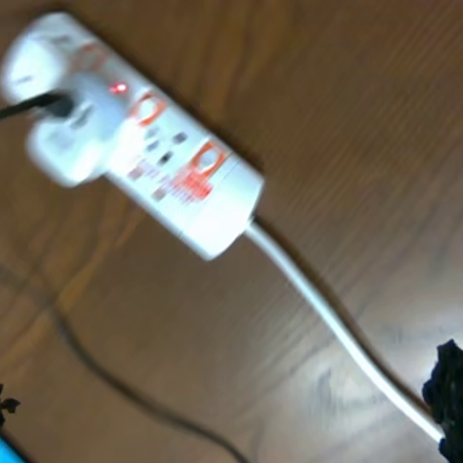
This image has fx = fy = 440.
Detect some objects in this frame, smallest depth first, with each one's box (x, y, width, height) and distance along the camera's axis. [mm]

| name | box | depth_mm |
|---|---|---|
| white power adapter | [27, 72, 100, 116] | 276 |
| white power strip | [0, 13, 263, 246] | 292 |

